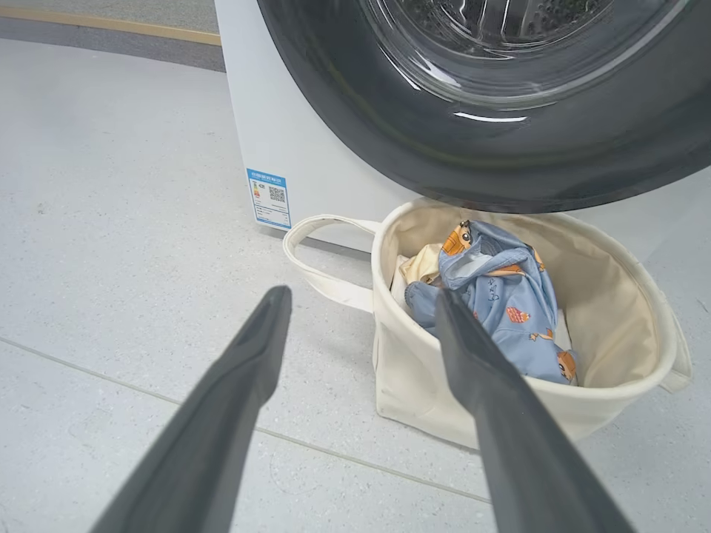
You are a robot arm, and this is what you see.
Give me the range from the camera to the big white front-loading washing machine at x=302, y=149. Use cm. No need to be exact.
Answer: 52 cm
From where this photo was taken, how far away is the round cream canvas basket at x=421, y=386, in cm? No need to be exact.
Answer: 39 cm
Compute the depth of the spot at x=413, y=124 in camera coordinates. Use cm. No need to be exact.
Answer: 40 cm
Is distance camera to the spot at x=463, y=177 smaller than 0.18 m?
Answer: no
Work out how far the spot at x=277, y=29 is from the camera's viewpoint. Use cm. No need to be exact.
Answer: 37 cm
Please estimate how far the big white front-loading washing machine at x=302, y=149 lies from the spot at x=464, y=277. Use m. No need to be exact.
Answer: 0.29 m
